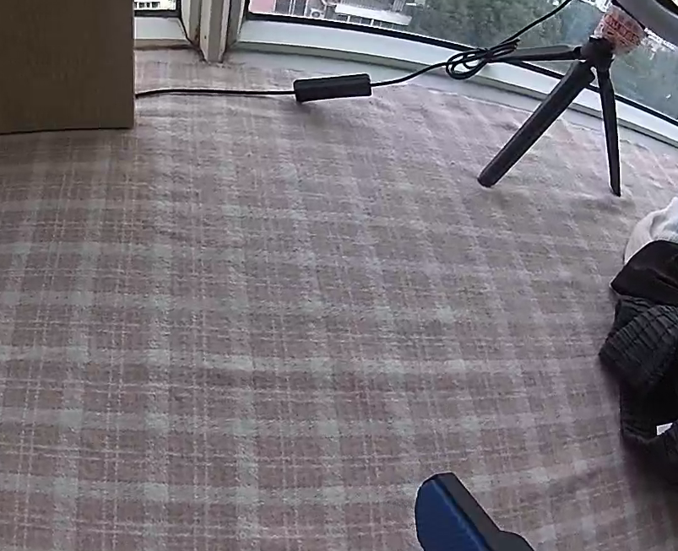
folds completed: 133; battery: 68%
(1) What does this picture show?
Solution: It shows a plaid cloth surface beside a window, with a small black tripod, a cable, some dark fabric at the right and a brown box-like object at the left.
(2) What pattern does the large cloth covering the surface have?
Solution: It has a plaid pattern of pinkish and pale crossing stripes.
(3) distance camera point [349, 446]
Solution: 28.5cm
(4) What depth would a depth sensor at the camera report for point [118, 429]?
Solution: 25.1cm
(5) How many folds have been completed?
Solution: 133 folds
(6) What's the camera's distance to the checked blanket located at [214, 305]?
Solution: 31.3cm
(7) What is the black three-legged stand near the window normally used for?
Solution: It is normally used to hold something, such as a light or a camera, steady.
